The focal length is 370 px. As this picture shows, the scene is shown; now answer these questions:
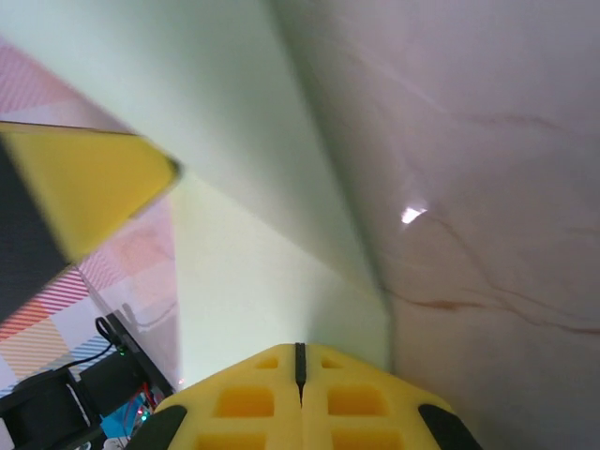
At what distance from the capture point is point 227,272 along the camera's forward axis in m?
0.121

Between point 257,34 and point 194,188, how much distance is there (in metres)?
0.059

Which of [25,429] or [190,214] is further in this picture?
[25,429]

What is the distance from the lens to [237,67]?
72 millimetres

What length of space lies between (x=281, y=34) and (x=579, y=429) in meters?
0.075

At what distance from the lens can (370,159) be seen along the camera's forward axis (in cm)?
5.9

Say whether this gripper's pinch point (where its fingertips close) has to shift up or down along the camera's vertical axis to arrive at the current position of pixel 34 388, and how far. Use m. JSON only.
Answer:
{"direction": "down", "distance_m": 0.137}

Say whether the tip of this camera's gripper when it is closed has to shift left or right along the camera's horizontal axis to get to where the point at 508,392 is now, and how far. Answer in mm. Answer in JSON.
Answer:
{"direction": "right", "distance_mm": 33}

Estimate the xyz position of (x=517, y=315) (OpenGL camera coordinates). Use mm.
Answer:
(31, -13, -52)

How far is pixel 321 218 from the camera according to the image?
73 millimetres

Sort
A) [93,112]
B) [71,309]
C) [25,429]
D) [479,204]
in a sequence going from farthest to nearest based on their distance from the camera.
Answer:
[71,309] → [25,429] → [93,112] → [479,204]

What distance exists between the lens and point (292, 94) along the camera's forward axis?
0.065 meters

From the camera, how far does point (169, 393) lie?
0.396 meters

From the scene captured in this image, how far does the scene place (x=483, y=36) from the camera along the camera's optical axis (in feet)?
0.132

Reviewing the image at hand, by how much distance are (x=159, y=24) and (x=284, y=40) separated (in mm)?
43

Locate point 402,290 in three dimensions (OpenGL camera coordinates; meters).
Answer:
(0.019, -0.012, -0.067)

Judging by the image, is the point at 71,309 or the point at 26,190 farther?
the point at 71,309

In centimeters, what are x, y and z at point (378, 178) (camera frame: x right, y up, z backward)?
(1.3, 0.8, -6.0)

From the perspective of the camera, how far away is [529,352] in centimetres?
5.3

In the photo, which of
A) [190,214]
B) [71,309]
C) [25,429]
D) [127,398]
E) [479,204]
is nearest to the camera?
[479,204]

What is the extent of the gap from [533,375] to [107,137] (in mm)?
108

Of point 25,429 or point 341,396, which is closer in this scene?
point 341,396

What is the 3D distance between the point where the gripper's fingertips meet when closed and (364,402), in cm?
2.5

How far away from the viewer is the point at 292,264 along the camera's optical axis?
0.288 feet

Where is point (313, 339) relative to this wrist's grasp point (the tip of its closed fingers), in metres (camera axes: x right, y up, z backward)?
(0.003, 0.005, -0.004)

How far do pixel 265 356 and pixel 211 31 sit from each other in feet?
0.227

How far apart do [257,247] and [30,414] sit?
0.423 metres
